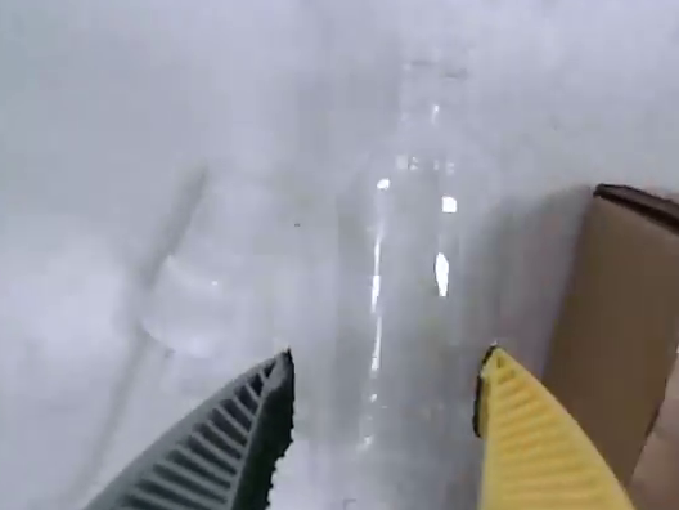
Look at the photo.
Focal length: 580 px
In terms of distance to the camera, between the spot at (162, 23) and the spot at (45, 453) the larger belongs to the spot at (45, 453).
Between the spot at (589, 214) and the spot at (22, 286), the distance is 14.1 centimeters.
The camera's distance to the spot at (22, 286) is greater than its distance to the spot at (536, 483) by 5.9 centimeters.
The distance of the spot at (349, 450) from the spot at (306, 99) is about 10.0 centimeters.
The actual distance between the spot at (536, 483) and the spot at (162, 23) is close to 11.0 centimeters.
